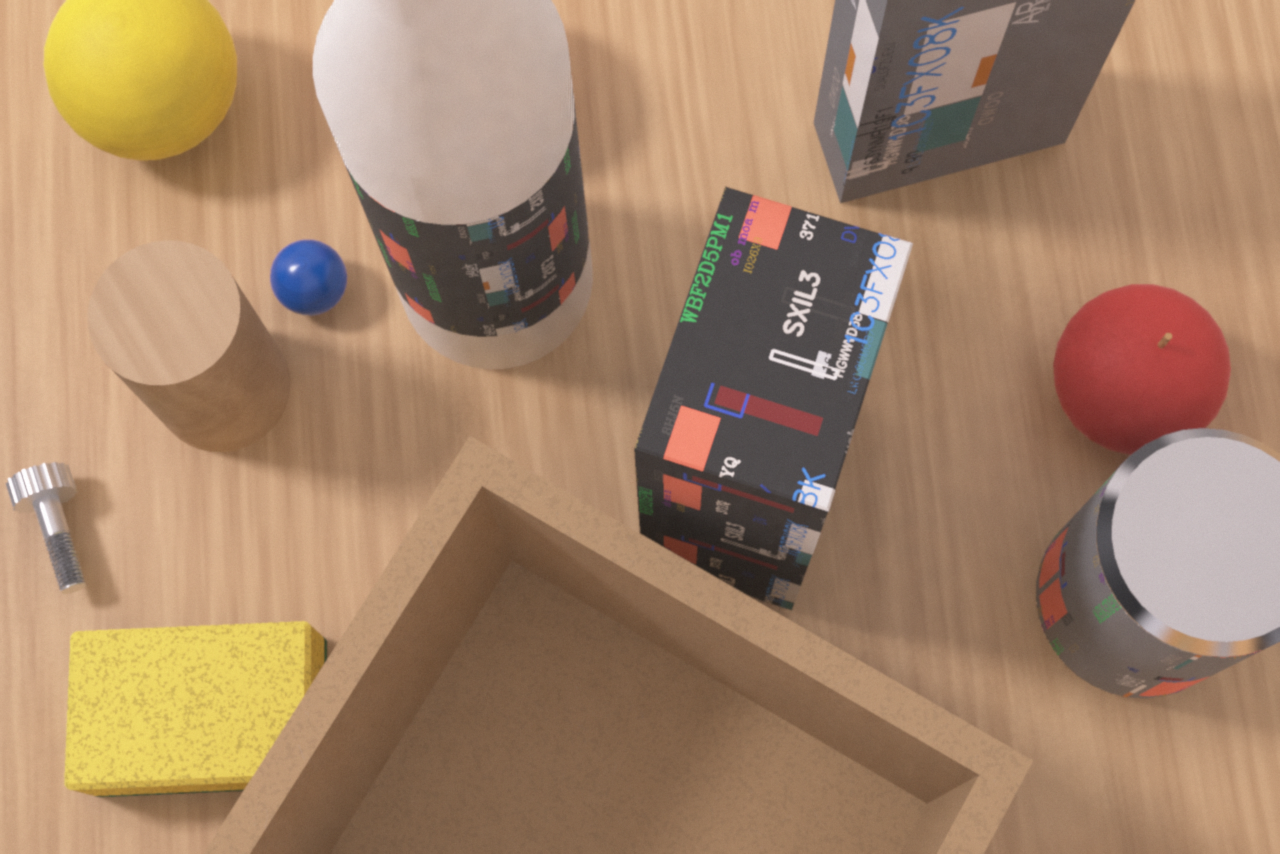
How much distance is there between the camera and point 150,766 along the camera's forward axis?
0.647m

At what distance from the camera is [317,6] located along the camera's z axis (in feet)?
2.511

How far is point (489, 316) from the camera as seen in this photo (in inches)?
26.07

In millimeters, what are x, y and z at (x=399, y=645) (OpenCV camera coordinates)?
(-77, 70, 597)

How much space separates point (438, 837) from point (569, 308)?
7.86 inches

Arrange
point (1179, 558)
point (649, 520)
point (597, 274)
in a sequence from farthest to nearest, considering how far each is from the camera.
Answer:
point (597, 274), point (649, 520), point (1179, 558)

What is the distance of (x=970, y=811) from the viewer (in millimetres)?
557

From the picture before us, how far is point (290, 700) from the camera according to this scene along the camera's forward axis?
2.142 ft

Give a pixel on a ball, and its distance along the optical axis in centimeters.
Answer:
(141,73), 68.6 centimeters

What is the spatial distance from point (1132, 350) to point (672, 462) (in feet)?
0.678

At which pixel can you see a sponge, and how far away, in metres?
(182,704), 0.653 metres

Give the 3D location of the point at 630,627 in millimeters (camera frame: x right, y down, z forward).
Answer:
(-3, 74, 686)

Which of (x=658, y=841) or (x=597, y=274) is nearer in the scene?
(x=658, y=841)

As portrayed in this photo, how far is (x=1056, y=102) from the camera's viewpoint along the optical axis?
0.700m

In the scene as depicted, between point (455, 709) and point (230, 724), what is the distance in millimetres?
82

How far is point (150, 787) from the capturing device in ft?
2.135

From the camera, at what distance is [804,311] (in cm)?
55.2

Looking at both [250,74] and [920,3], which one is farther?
[250,74]

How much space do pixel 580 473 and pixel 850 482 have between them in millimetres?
103
